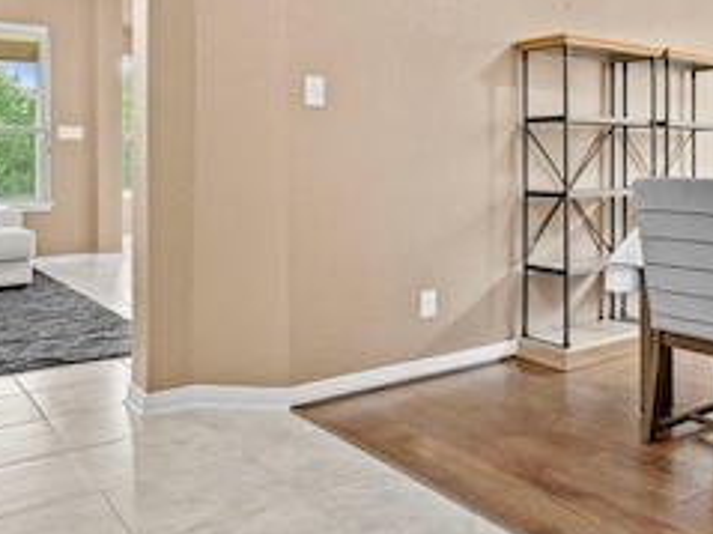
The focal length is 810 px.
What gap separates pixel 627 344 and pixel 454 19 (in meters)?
1.83

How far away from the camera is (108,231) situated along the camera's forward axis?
826cm

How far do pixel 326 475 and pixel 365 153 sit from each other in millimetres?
1382

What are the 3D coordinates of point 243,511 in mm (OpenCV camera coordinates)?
(-278, 664, 2532)

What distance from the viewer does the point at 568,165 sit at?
396 centimetres

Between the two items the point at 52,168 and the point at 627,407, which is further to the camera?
the point at 52,168

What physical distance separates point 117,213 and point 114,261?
467mm

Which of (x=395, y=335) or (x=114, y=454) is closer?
(x=114, y=454)

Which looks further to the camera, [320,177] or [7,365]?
[7,365]

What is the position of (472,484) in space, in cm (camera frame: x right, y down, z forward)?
(37, 65, 256)

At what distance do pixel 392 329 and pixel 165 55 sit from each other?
1460 mm

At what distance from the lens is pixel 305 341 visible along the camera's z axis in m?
3.50

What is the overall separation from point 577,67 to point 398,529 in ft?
8.80

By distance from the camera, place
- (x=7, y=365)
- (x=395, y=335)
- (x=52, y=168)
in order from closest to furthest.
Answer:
(x=395, y=335)
(x=7, y=365)
(x=52, y=168)

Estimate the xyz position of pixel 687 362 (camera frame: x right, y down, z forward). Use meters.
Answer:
(1.57, 0.46, 3.71)

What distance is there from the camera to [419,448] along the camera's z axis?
2.90 metres

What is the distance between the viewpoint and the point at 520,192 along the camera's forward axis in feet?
13.1

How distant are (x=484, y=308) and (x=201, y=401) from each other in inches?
51.3

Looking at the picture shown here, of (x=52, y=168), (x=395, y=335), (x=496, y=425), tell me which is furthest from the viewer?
(x=52, y=168)

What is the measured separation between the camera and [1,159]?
7.94m

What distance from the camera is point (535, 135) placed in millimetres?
4054

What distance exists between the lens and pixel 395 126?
3.59m

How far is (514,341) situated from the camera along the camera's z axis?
13.3 ft
